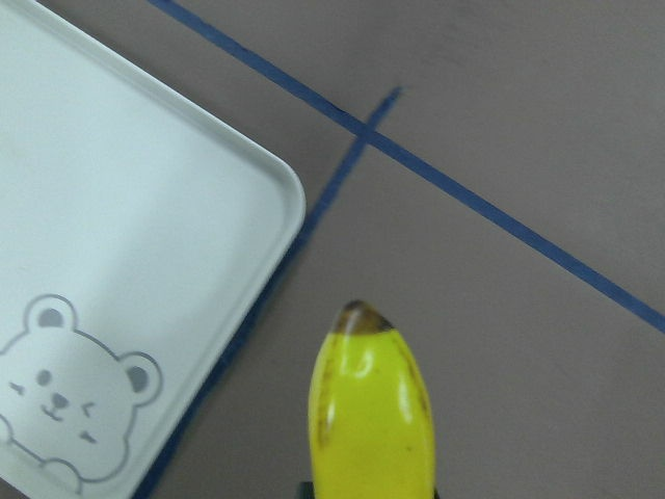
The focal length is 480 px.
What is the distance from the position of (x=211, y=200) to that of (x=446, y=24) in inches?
8.05

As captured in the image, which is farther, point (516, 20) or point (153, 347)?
point (516, 20)

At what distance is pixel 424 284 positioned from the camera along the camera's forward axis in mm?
329

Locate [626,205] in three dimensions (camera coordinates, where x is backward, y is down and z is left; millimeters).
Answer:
(-336, -33, -204)

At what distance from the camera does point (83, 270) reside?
321 mm

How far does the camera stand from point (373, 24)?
33.8cm

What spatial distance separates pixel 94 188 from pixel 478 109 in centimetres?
26.8

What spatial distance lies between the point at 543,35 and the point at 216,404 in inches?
13.44

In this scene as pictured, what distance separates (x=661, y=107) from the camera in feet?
1.116

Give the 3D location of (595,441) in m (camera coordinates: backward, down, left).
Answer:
(-0.327, 0.128, -0.178)

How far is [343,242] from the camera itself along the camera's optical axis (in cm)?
33.0

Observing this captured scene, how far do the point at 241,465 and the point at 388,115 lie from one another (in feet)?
0.840

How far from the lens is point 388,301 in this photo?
32.8cm

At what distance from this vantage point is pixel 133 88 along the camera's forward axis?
32.7 cm

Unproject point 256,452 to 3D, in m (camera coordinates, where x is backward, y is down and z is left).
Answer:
(-0.321, 0.133, 0.051)

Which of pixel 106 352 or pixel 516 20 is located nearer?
pixel 106 352

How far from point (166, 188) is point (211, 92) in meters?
0.073

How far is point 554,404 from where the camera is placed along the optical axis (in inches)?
12.89

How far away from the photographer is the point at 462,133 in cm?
33.5

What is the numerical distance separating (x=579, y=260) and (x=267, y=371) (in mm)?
226
